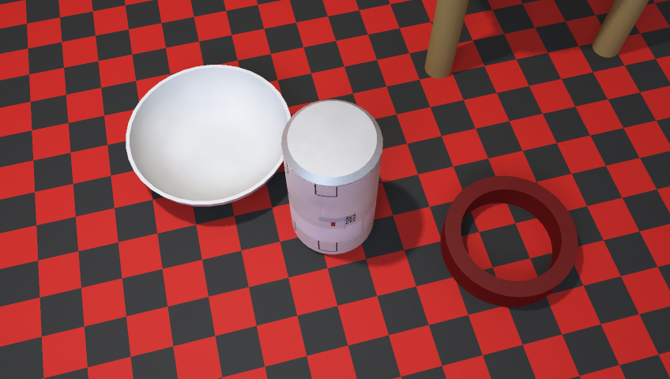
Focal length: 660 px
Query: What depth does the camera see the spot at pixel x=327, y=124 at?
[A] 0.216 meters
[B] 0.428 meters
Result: [B]
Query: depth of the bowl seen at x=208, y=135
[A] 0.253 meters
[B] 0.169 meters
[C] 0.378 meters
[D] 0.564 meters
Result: [D]
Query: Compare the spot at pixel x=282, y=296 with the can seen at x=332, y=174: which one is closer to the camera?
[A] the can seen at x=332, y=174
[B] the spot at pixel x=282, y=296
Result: [A]
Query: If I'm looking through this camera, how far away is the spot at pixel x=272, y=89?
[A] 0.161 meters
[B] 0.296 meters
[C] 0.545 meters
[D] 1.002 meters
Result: [C]
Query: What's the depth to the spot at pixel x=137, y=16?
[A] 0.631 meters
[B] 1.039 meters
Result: [A]
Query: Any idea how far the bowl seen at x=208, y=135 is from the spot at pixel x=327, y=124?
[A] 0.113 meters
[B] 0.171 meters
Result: [B]
